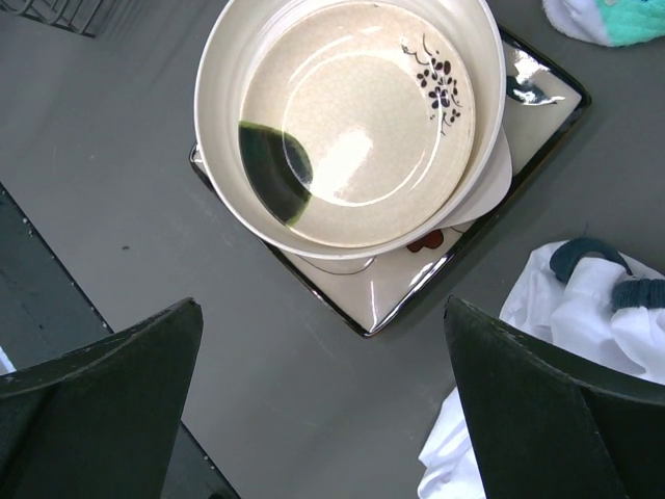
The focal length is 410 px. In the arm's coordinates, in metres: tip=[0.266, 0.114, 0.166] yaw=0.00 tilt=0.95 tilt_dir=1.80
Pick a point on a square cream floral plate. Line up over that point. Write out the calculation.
Square cream floral plate: at (416, 282)
Where the gripper would land: (385, 291)
Offset right in the picture ≈ 0.021 m
Offset up in the picture ≈ 0.006 m
Picture right, in the arm's axes = (cos(yaw), sin(yaw)) = (cos(0.00), sin(0.00)) = (1.000, 0.000)
Picture up, in the arm's axes = (-sin(yaw), cos(yaw)) = (0.000, 1.000)
Move = offset right · picture right + offset up · picture up = 0.021 · (1.000, 0.000) + 0.006 · (0.000, 1.000) = (0.021, 0.006) m
Goal = tip + move = (0.266, 0.114) + (0.021, 0.006) = (0.287, 0.120) m
Length of the move = √(0.021² + 0.006²) = 0.022 m
Lined up to begin with (within 0.02 m)? 0.022 ≥ 0.02, so no
